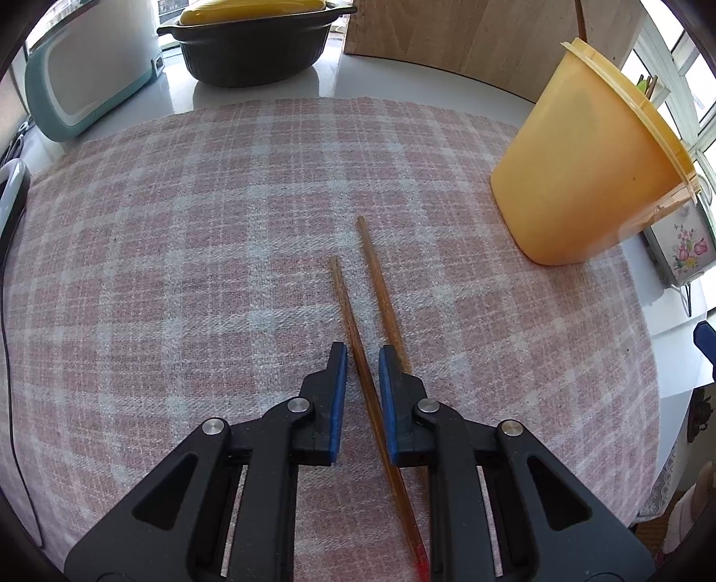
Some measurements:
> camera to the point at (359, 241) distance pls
15.1cm.
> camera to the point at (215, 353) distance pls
11.4cm.
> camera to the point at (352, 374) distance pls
12.4cm.
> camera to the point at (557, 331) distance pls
15.6cm.
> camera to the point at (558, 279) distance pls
17.5cm.
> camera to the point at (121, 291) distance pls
11.2cm.
